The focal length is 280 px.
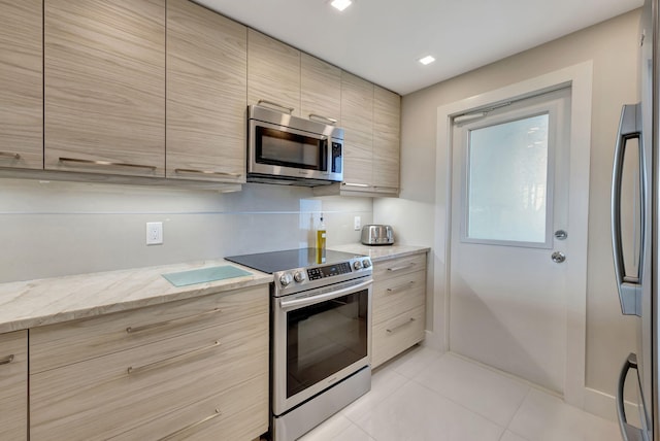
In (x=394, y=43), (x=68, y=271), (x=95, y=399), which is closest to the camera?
(x=95, y=399)

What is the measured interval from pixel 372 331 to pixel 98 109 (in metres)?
1.98

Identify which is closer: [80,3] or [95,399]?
[95,399]

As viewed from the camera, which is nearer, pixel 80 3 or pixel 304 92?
pixel 80 3

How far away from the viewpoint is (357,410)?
1.71m

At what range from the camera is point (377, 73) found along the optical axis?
2211 millimetres

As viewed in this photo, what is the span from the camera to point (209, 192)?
1.79 m

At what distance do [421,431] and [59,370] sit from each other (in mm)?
1672

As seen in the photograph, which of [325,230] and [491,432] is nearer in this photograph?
[491,432]

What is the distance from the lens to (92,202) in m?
1.42

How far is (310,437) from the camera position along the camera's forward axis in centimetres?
151

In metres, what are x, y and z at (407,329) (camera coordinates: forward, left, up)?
(2.29, -0.64, -0.90)

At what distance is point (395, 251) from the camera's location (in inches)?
86.5

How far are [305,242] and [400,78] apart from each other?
1559 millimetres

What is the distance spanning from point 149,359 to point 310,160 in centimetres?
136

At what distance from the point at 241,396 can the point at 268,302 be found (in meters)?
0.45

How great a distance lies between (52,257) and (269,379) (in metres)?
1.21

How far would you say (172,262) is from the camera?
166 centimetres

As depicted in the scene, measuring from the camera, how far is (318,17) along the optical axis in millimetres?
1560

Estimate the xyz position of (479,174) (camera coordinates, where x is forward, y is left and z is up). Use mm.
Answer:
(2215, -1186, 365)

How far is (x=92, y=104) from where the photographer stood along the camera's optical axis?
1.19 meters

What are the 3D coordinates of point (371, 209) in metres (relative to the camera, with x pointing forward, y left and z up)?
(2.86, -0.43, 0.11)

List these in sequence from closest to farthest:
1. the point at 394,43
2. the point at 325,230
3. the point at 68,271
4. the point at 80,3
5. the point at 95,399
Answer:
the point at 95,399 < the point at 80,3 < the point at 68,271 < the point at 394,43 < the point at 325,230
